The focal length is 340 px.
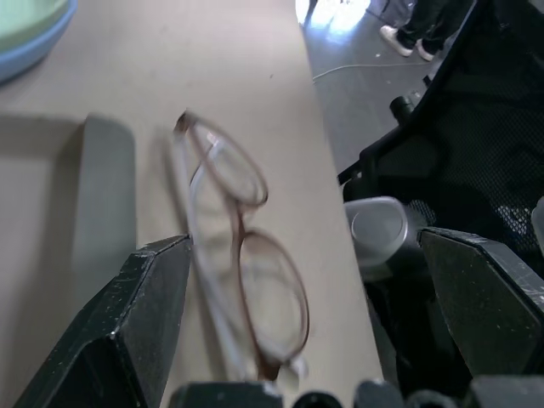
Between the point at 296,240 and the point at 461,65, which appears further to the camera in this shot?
the point at 461,65

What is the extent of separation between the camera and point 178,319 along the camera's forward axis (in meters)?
0.091

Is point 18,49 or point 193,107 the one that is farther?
point 193,107

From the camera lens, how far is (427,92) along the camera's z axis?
1.685ft

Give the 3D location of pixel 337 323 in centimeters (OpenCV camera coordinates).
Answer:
(2.8, 5.1, 14.5)

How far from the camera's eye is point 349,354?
14.0 centimetres

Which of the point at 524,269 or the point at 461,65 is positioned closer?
the point at 524,269

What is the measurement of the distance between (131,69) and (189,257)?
0.128 m

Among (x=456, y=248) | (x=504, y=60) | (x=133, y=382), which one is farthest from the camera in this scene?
(x=504, y=60)

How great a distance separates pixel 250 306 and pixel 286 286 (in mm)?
19

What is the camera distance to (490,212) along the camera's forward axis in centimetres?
47.9

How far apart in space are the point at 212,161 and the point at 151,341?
4.26 inches

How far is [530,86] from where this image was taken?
1.250 feet

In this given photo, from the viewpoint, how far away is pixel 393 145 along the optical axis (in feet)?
1.953

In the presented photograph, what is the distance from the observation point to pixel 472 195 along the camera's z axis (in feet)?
1.632

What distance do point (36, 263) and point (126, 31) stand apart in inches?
5.80

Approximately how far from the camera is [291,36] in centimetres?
26.0

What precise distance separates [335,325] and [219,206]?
73 mm

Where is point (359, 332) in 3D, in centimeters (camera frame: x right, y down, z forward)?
(3.8, 5.6, 14.6)

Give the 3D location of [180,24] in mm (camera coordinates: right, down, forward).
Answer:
(-61, -120, 218)

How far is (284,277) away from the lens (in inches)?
5.81

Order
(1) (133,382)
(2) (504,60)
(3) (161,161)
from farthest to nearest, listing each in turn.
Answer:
(2) (504,60), (3) (161,161), (1) (133,382)

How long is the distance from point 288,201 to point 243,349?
0.074 metres
